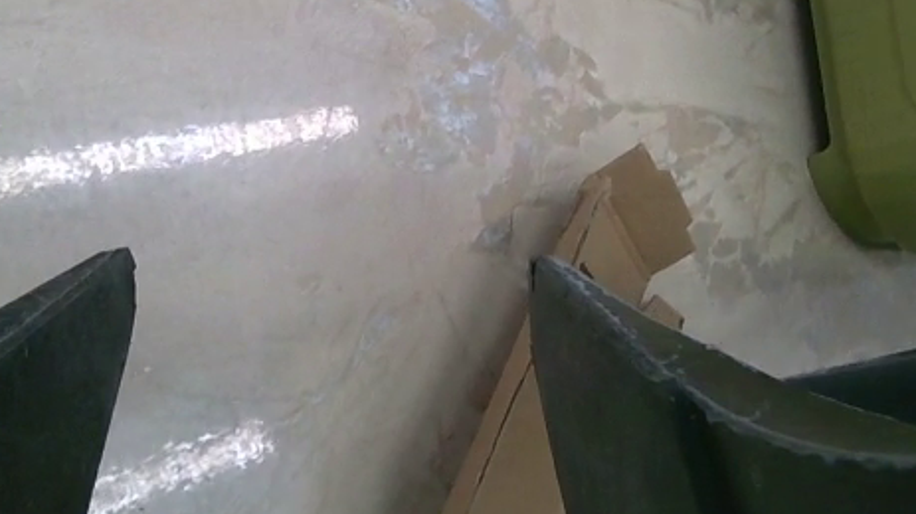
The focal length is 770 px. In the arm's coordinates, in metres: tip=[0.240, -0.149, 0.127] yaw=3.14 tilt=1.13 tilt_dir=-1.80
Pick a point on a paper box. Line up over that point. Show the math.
Paper box: pixel (513, 493)
Where the gripper would land: (181, 294)
Offset right in the picture ≈ 0.108 m
Offset up in the picture ≈ -0.065 m
Picture right, in the arm's axes = (cos(yaw), sin(yaw)) = (cos(3.14), sin(3.14)) = (-1.000, 0.002)
Picture up, in the arm's axes = (-sin(yaw), cos(yaw)) = (-0.002, -1.000)
Move = offset right × picture right + offset up × picture up = 0.108 × (-1.000, 0.002) + (-0.065) × (-0.002, -1.000) = (-0.108, 0.065) m
New position = tip + move = (0.240, -0.149) + (-0.108, 0.065) = (0.132, -0.084) m
Distance to move = √((-0.108)² + 0.065²) = 0.126 m
Lined up to begin with (within 0.02 m)? 0.126 ≥ 0.02, so no
